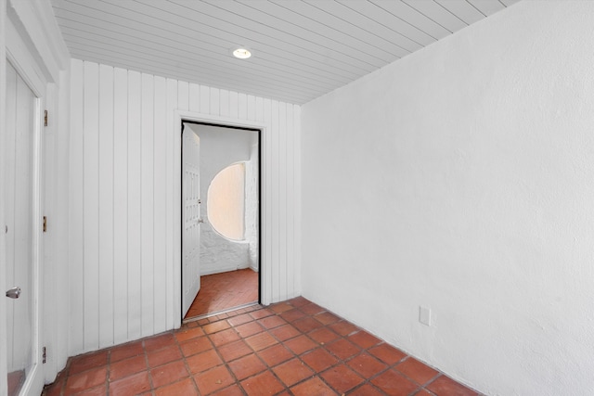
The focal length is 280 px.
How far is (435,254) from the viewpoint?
6.84ft

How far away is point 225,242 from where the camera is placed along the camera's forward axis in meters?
4.71

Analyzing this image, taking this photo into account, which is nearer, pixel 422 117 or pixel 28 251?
pixel 28 251

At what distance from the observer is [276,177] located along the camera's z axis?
10.9ft

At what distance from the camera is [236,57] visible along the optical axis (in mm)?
2252

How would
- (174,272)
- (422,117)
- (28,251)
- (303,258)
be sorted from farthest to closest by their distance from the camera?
(303,258) > (174,272) > (422,117) > (28,251)

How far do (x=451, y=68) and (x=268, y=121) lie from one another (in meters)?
1.89

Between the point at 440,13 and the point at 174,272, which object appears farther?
the point at 174,272

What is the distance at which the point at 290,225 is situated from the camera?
11.3 feet

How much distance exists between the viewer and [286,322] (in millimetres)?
2838

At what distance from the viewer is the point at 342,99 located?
289cm

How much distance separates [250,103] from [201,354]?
245 centimetres

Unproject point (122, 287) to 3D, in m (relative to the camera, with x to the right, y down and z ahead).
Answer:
(-1.50, 0.77, 2.44)

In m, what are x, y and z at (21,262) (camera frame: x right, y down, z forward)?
(-1.48, 0.35, 1.52)

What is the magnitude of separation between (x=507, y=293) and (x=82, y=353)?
10.3ft

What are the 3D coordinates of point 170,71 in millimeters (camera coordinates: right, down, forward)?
(-1104, -1100, 2475)

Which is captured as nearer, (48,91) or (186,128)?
(48,91)

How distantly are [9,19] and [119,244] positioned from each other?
1.69 metres

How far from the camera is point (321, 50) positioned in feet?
7.07

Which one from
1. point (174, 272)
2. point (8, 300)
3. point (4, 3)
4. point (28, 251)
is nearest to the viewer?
point (4, 3)

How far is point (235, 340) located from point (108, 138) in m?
2.04

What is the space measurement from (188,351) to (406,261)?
6.27 ft

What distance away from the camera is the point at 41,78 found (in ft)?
5.78
